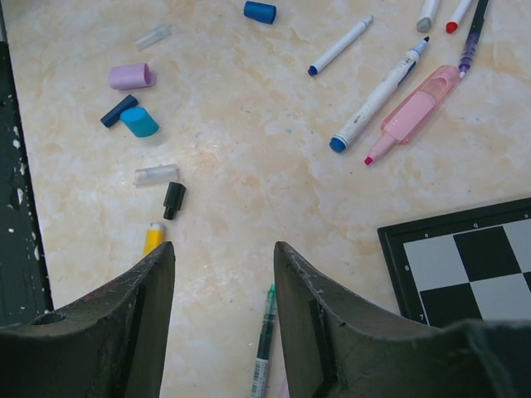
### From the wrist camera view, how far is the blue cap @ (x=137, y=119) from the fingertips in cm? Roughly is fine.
22 cm

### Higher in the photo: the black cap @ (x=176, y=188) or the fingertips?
the black cap @ (x=176, y=188)

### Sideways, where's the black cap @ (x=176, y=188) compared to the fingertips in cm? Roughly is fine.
left by 5 cm

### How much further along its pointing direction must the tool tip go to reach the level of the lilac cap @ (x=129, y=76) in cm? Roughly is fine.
25 cm

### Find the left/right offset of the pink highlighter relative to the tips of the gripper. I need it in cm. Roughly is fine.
right by 15 cm

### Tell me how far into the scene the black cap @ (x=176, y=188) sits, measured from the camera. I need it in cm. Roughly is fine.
32 cm

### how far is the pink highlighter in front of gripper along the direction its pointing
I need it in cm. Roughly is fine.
17 cm

